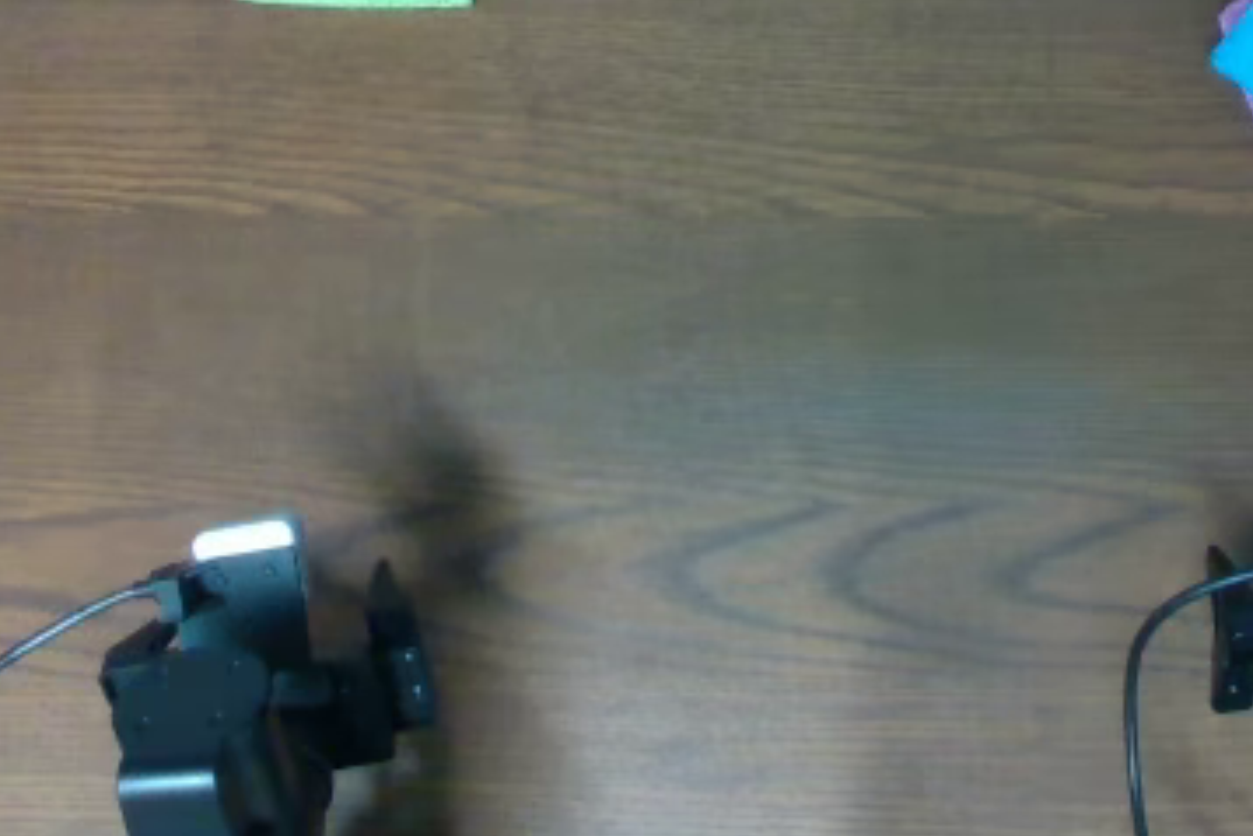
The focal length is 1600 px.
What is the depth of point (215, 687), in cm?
59.8
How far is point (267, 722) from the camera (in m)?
0.598
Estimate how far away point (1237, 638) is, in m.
0.723
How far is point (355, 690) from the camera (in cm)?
71.5
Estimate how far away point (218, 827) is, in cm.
57.5
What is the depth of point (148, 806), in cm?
56.7
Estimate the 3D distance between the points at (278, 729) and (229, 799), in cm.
3.4
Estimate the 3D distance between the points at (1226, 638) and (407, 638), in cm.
37.6
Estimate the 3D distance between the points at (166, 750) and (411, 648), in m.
0.175
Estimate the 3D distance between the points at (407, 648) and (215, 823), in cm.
17.0
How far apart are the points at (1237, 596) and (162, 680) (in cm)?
46.5
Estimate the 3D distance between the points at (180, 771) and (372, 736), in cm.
17.0
